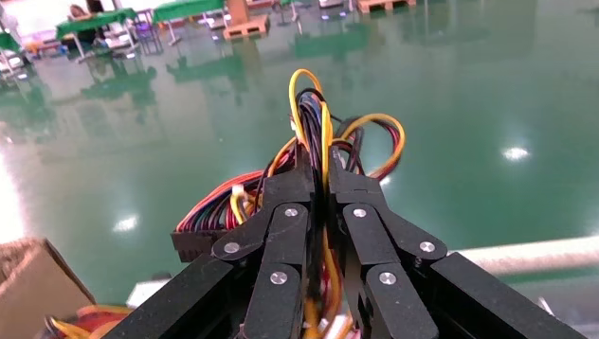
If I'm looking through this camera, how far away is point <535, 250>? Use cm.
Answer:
~42.8 cm
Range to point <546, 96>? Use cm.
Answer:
~275.4 cm
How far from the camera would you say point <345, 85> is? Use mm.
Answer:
~3475 mm
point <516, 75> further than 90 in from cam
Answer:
yes
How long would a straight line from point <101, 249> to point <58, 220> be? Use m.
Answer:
~0.504 m
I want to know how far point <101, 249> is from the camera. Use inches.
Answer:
~82.6 in
